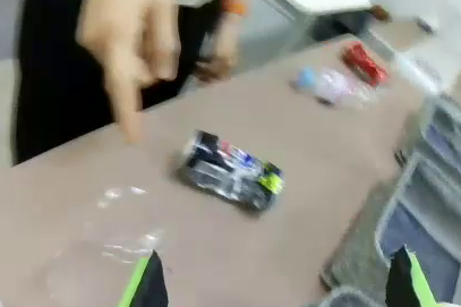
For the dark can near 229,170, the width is 57 millimetres.
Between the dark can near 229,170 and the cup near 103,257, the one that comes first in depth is the cup.
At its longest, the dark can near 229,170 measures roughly 107 millimetres.
